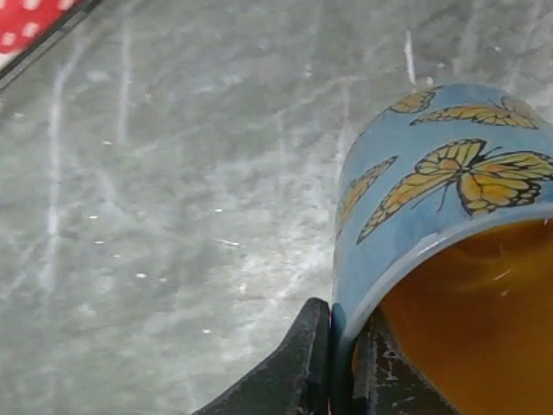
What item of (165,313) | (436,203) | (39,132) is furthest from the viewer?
(165,313)

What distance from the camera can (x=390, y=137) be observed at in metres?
0.171

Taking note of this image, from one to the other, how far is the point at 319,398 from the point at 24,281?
273 millimetres

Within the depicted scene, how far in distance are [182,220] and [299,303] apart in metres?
0.074

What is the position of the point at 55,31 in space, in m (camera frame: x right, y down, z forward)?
(-0.094, -0.076, 0.284)

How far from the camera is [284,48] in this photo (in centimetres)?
28.9

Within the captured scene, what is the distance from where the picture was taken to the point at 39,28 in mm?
279

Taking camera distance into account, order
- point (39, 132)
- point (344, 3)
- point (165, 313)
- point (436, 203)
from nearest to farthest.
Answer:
1. point (436, 203)
2. point (344, 3)
3. point (39, 132)
4. point (165, 313)

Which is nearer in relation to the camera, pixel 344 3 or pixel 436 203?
pixel 436 203

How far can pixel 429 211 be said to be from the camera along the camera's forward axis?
11.6cm

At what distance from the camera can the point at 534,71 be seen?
285 millimetres

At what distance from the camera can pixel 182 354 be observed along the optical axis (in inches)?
13.09

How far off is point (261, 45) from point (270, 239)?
0.095m

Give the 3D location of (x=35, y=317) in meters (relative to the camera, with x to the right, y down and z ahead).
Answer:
(-0.121, 0.057, 0.330)

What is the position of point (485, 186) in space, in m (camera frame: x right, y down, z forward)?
(0.041, -0.004, 0.115)

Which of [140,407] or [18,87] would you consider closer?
[18,87]

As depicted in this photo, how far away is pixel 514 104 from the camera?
0.172 metres

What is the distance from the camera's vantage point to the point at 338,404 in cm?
8.7

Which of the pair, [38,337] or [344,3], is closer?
[344,3]

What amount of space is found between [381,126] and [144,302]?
186mm

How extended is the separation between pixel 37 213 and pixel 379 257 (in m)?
0.239

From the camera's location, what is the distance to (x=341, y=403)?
0.087 m

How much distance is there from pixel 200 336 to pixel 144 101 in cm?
12.4
